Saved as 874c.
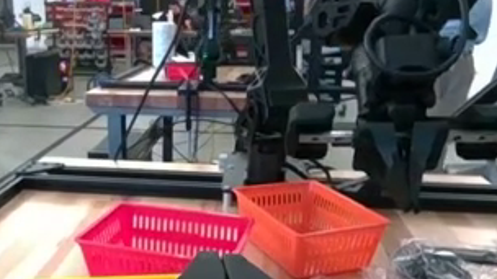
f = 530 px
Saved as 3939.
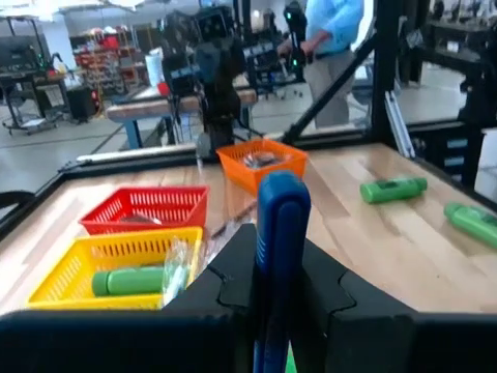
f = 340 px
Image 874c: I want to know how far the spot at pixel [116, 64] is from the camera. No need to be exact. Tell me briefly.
It's 16ft away.
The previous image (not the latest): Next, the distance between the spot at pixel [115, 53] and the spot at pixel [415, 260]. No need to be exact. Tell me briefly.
Roughly 15ft.
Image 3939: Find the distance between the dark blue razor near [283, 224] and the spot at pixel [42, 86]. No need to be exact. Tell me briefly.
roughly 16ft
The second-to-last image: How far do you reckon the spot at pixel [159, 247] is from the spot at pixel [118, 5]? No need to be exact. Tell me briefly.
15ft
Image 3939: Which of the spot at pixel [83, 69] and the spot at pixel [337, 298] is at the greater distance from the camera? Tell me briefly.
Farther: the spot at pixel [83, 69]
